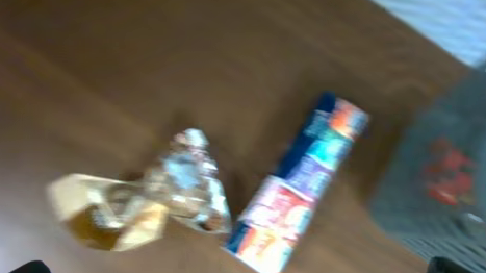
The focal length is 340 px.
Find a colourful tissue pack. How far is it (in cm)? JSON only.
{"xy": [274, 221], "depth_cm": 43.1}
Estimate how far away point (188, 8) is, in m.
0.547
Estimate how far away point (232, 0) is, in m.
0.563
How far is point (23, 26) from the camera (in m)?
0.499
